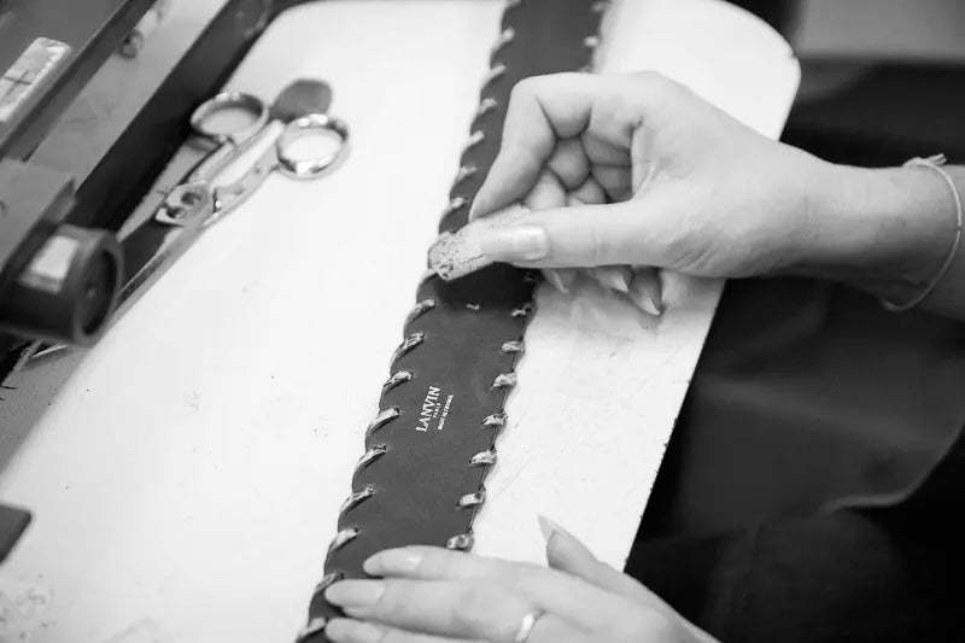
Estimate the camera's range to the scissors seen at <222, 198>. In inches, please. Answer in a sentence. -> The camera sees the scissors seen at <222, 198> at a depth of 24.3 in.
